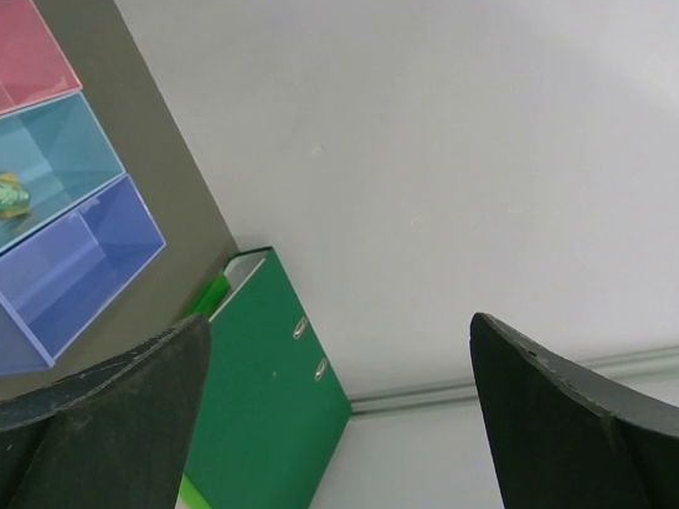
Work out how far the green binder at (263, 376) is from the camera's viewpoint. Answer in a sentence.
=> From where the picture was taken, the green binder at (263, 376) is about 61.2cm away.
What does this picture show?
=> A tilted view past two dark gripper fingers shows a green binder against a plain whitish wall, with pink, light blue and blue open compartments on the left.
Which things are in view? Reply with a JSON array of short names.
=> ["green binder", "pink compartment", "light blue compartment", "blue compartment", "small green and yellow item", "whitish wall", "dark gripper fingers"]
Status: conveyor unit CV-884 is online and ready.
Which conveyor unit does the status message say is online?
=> CV-884
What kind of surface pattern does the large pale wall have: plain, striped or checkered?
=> Plain
